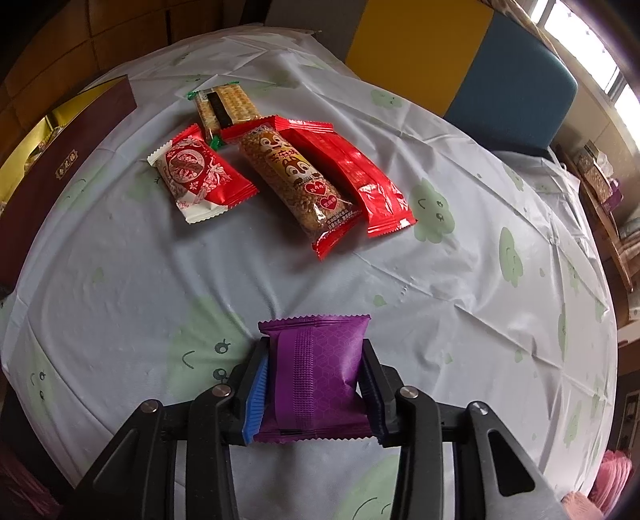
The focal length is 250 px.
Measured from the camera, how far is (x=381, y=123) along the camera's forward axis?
21.4cm

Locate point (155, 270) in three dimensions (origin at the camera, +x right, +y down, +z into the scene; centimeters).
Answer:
(-9.4, -0.5, 12.3)

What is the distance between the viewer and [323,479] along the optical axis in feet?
0.313

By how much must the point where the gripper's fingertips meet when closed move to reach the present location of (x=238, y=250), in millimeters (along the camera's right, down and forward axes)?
(-45, -53, 8)

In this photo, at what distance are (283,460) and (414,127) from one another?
0.321 metres

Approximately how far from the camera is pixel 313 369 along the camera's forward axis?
0.095 m

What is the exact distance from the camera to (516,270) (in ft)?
0.572

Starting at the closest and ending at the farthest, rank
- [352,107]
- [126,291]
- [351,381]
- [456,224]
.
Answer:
[351,381], [126,291], [456,224], [352,107]

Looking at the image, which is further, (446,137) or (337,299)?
(446,137)

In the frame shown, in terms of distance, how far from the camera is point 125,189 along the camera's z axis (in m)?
0.140

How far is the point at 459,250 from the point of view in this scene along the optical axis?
0.548 feet

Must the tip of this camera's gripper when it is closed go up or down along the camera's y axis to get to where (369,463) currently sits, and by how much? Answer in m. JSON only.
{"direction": "down", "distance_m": 0.062}

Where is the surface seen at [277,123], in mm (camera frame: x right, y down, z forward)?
(-26, -111, 148)

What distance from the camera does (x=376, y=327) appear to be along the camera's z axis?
0.440ft

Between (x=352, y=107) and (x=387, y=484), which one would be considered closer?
(x=387, y=484)

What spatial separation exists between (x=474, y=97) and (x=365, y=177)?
760mm

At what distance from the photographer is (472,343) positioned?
0.458 feet

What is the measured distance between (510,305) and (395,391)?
6.22 inches

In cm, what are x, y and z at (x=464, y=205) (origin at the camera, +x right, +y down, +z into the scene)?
(13.8, -6.8, 18.9)

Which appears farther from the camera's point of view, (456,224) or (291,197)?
(456,224)

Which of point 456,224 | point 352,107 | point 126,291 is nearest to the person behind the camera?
point 126,291

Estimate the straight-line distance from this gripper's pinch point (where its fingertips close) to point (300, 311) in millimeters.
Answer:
21

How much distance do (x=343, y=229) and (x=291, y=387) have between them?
0.089 metres

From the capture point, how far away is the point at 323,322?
0.109 m

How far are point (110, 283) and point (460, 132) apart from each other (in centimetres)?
41.8

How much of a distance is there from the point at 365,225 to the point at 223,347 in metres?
0.115

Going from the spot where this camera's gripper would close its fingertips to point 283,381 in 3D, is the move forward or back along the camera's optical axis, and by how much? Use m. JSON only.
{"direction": "back", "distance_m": 0.036}
